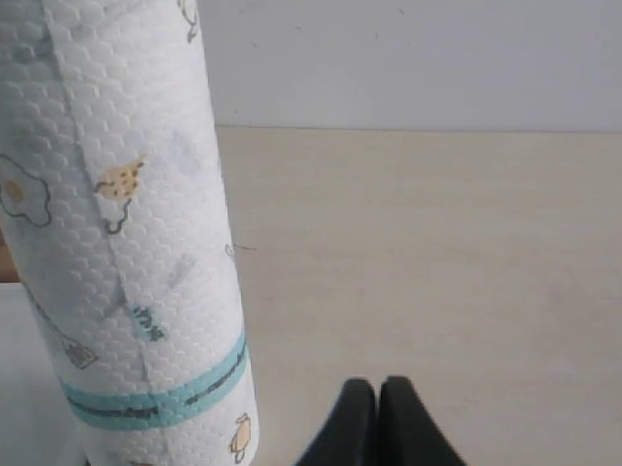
The paper towel roll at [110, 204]: lateral and vertical shift needed to align the TCP?
A: 89mm to the left, 19mm up
B: 89mm to the right, 19mm up
=> A: 89mm to the left, 19mm up
If the hand keeps moving straight where it points, how far until the fingertips are level with the paper towel roll?
A: 95mm
B: 47mm
C: 23mm
D: 11mm
=> A: 95mm
